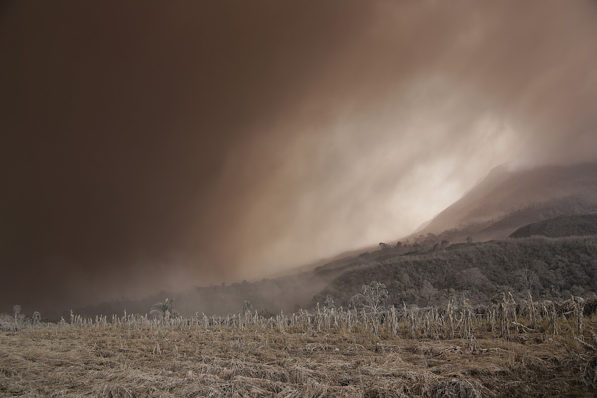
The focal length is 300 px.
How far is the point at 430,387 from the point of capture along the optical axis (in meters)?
8.18

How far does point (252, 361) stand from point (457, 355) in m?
8.25

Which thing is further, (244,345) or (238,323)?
(238,323)

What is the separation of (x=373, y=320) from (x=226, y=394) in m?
16.0

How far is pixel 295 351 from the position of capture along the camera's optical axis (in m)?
15.1

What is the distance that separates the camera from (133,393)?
351 inches

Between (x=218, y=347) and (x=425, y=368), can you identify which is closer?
(x=425, y=368)

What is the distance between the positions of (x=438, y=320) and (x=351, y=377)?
1524cm

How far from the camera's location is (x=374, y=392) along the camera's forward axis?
8281 millimetres

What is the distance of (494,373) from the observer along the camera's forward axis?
9.01 metres

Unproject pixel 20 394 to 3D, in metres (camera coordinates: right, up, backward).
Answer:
(-8.72, -6.13, -9.42)

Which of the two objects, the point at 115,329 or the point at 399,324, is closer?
the point at 399,324

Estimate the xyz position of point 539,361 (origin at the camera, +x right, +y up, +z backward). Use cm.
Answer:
(763, -514, -952)

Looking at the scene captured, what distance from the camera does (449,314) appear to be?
1725 centimetres

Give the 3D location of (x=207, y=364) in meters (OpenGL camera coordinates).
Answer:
(-3.56, -6.51, -11.80)

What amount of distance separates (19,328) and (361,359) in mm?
65830

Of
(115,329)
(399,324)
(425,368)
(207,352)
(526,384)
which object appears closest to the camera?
(526,384)

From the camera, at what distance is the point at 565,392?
6.93 metres

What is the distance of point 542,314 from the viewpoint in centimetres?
2372

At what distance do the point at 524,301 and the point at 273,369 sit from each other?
890 inches

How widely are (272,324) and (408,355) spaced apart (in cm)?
3060

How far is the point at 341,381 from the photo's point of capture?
30.9 ft

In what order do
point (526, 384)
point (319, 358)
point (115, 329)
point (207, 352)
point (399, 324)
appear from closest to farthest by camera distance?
point (526, 384)
point (319, 358)
point (207, 352)
point (399, 324)
point (115, 329)
